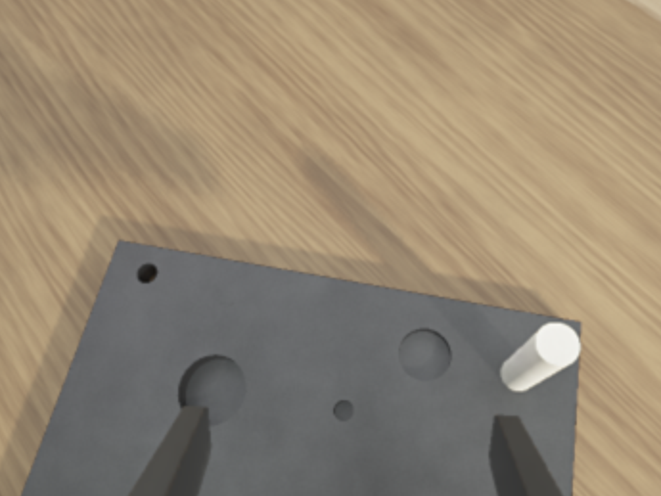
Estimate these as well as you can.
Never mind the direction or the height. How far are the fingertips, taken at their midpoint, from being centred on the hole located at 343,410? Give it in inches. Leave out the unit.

0.5

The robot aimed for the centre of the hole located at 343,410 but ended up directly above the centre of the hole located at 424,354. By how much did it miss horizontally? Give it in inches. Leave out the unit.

1.3

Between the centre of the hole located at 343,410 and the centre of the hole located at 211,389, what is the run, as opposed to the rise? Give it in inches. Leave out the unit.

1.8

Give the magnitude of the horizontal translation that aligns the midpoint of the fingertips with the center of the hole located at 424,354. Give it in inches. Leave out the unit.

1.4

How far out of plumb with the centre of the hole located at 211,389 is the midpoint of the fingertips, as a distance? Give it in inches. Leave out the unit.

2.2

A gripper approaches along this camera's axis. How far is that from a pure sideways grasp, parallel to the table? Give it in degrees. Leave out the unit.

68

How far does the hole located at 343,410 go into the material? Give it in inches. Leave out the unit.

0.2

